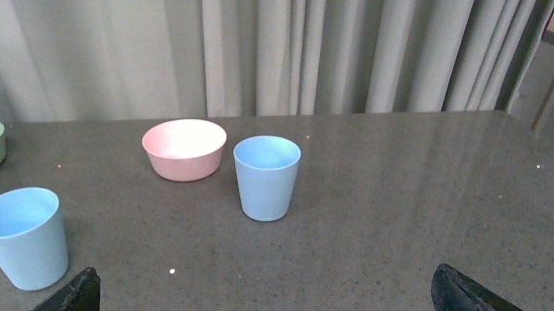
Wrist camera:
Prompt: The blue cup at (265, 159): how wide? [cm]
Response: ~6.6 cm.

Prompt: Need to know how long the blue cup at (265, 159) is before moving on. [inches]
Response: ~4.1 in.

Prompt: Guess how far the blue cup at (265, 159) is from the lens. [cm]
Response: ~50.6 cm.

